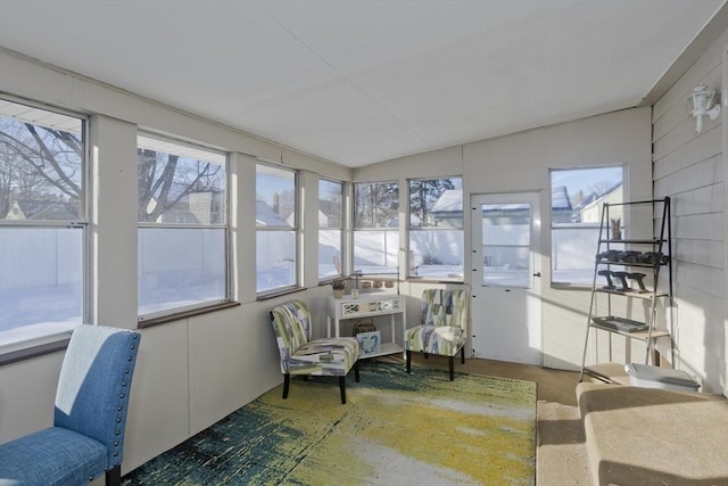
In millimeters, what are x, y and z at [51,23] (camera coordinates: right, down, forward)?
(-1278, -899, 1575)

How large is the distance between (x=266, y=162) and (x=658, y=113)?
3640 mm

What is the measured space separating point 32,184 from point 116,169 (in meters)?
0.41

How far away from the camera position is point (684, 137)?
2891 mm

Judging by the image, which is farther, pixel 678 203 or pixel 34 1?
pixel 678 203

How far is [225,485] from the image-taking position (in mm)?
2230

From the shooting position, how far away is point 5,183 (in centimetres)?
189

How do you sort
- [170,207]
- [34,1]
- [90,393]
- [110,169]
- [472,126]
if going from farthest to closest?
[472,126]
[170,207]
[110,169]
[90,393]
[34,1]

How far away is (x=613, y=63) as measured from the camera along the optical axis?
8.74 ft

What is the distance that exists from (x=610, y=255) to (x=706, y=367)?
115 cm

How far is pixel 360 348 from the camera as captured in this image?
164 inches

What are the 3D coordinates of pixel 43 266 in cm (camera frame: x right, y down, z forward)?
(-170, 13, 204)

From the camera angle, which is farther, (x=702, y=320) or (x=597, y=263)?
(x=597, y=263)

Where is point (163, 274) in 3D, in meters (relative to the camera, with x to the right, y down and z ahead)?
(-1.41, 0.22, 2.70)

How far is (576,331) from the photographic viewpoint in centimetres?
404

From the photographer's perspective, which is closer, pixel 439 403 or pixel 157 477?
pixel 157 477

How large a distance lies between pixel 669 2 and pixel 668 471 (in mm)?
2209

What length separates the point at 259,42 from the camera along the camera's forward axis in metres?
1.89

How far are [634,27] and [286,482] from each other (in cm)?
330

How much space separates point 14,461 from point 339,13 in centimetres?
225

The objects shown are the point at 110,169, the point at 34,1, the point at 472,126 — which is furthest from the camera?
the point at 472,126

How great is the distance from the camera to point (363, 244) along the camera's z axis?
16.9 feet

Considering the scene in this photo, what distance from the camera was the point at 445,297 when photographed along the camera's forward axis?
4.37 metres
